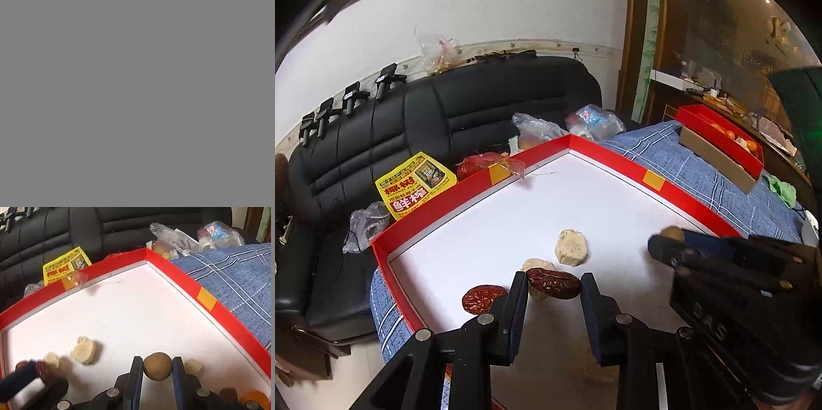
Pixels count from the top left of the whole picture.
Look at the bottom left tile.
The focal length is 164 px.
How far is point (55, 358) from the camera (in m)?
0.132
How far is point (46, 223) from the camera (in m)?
0.659
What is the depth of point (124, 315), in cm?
18.5
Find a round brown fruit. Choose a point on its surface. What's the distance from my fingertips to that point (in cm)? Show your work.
Where the fingertips would meet: at (157, 368), depth ≈ 12.9 cm
Round brown fruit: at (158, 369), depth ≈ 10.7 cm
Ahead = object depth − fingertip depth = 10.7 − 12.9 = -2.2 cm
Right of the fingertips ≈ 0.0 cm
Down from the fingertips ≈ -0.6 cm
Straight-line distance = √(ahead² + right² + down²) = √((-2.2)² + 0.0² + (-0.6)²) = 2.3 cm
